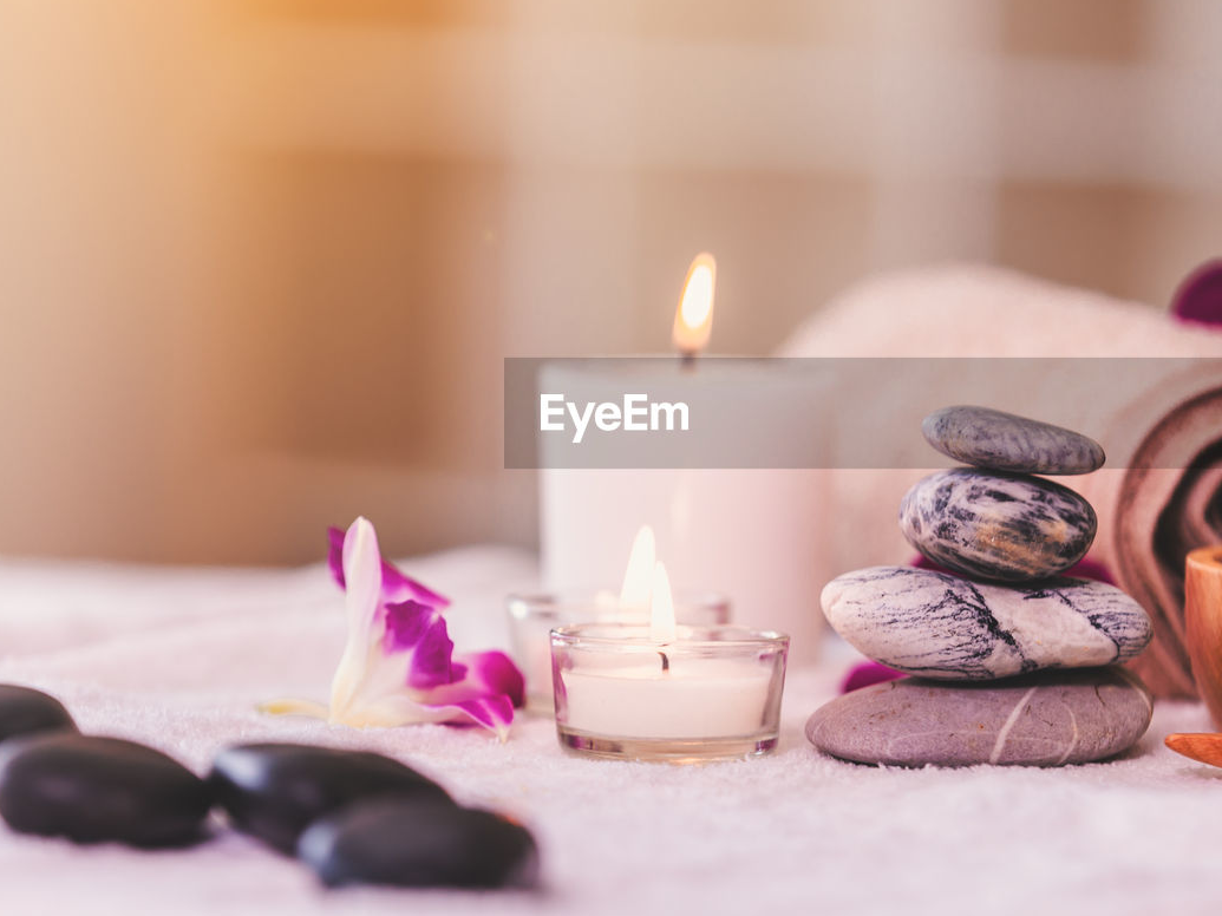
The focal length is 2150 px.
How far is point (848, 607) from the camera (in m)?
0.467
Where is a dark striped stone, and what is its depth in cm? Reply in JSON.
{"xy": [997, 524], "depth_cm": 46.2}
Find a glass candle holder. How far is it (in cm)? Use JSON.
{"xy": [666, 689], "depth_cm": 45.9}
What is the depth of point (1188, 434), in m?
0.551
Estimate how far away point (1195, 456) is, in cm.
55.1
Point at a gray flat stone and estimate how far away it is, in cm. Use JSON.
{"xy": [986, 720], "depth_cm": 46.4}
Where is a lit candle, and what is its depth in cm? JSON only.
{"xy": [701, 503], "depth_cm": 59.8}
